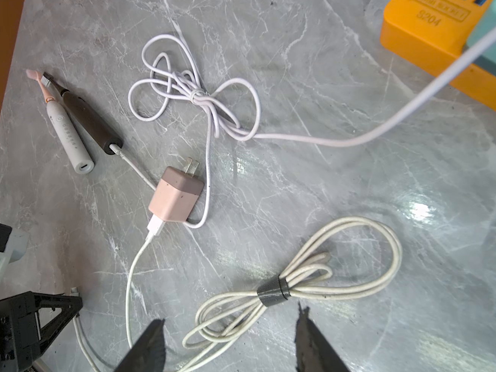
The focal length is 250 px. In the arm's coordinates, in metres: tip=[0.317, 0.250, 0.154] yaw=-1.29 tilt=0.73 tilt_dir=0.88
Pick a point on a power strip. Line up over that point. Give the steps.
Power strip: pixel (426, 16)
Spot straight below the gripper: (303, 273)
Offset right in the picture: about 0.091 m
Offset up in the picture: about 0.166 m
Picture right, in the arm's axes = (cos(yaw), sin(yaw)) = (cos(-1.29), sin(-1.29)) = (0.277, -0.961)
Picture up, in the arm's axes = (-sin(yaw), cos(yaw)) = (0.961, 0.277)
Move = offset right * picture right + offset up * picture up = 0.091 * (0.277, -0.961) + 0.166 * (0.961, 0.277) = (0.185, -0.041) m
Target = tip + move = (0.317, 0.250) + (0.185, -0.041) = (0.502, 0.209) m
Distance to move = sqrt(0.185^2 + (-0.041)^2) = 0.189 m
Lined up already (within 0.02 m)? 0.189 >= 0.02, so no
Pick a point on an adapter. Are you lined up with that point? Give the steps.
Adapter: pixel (177, 198)
Spot straight below the gripper: (303, 273)
Offset right in the picture: about -0.114 m
Offset up in the picture: about 0.060 m
Picture right, in the arm's axes = (cos(yaw), sin(yaw)) = (cos(-1.29), sin(-1.29)) = (0.277, -0.961)
Picture up, in the arm's axes = (-sin(yaw), cos(yaw)) = (0.961, 0.277)
Move = offset right * picture right + offset up * picture up = -0.114 * (0.277, -0.961) + 0.060 * (0.961, 0.277) = (0.026, 0.126) m
Target = tip + move = (0.317, 0.250) + (0.026, 0.126) = (0.343, 0.376) m
Distance to move = sqrt(0.026^2 + 0.126^2) = 0.129 m
Lined up (within 0.02 m)? 0.129 >= 0.02, so no
